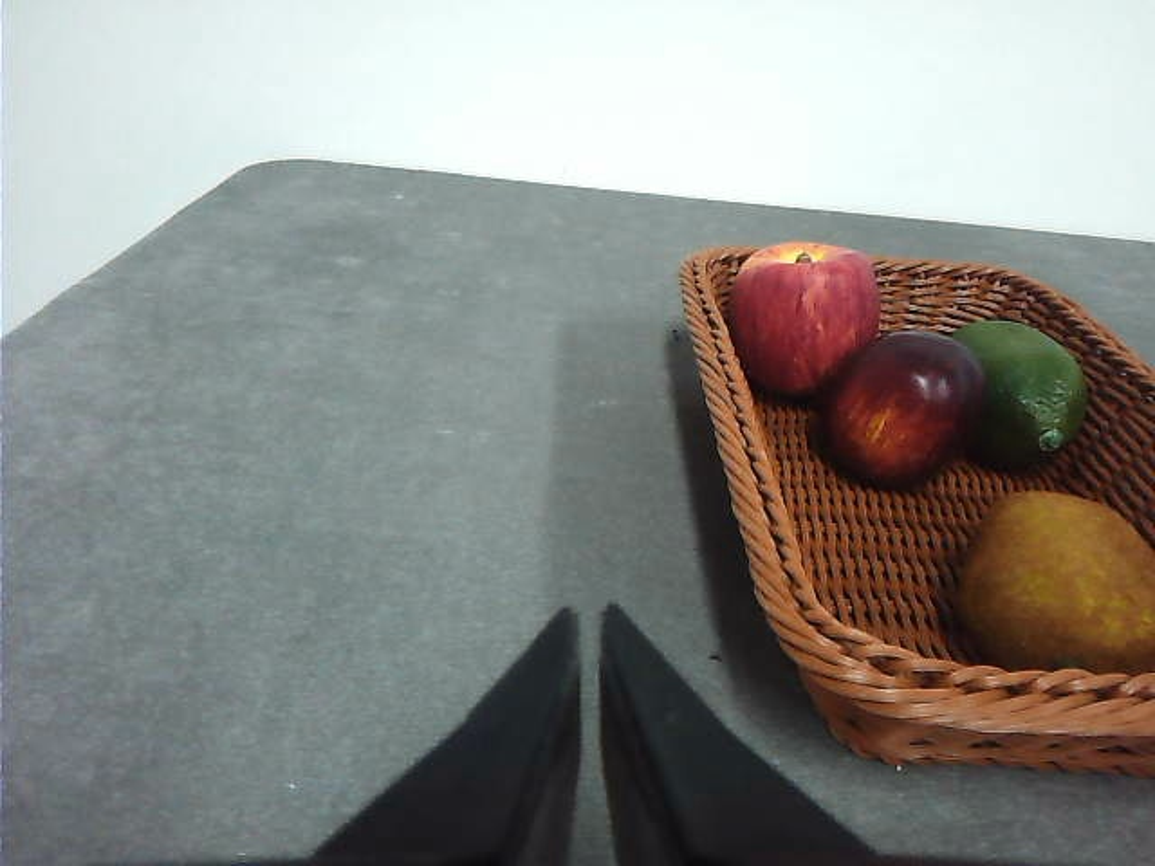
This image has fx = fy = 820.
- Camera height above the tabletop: 0.204 metres
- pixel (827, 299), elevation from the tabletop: 0.068 metres
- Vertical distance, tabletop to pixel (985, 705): 0.057 metres
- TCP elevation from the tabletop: 0.113 metres
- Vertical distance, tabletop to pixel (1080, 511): 0.056 metres
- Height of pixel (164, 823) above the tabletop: 0.000 metres
